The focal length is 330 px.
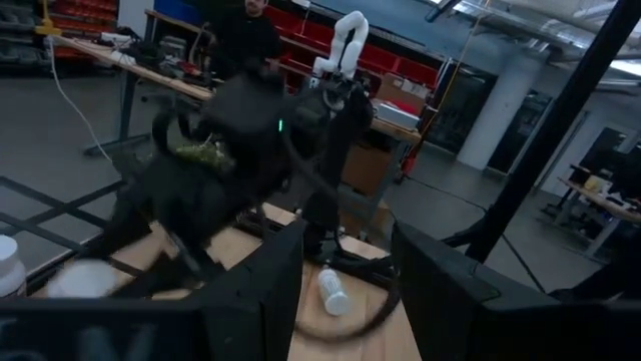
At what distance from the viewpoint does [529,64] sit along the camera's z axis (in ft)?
17.43

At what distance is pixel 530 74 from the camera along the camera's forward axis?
5.33m

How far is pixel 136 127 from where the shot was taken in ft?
10.85

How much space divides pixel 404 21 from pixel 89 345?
19.428ft

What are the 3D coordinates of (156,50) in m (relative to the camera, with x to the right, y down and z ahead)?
(-1.318, -1.057, 2.560)

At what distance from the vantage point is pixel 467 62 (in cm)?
546.0

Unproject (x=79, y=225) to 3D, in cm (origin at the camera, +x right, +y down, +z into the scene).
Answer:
(-140.3, 24.0, 185.6)

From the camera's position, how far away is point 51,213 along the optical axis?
1868 millimetres

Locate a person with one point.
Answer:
(245, 36)

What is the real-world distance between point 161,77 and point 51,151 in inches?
41.40

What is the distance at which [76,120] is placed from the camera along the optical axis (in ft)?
9.92

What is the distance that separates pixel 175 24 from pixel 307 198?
4.75m

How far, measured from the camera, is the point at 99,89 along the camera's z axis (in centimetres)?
397.8

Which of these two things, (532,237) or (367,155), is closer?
(367,155)

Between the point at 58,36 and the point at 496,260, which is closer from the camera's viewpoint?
the point at 58,36

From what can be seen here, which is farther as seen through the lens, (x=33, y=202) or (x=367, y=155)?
(x=367, y=155)

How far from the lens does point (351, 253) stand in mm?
867

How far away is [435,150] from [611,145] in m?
2.79
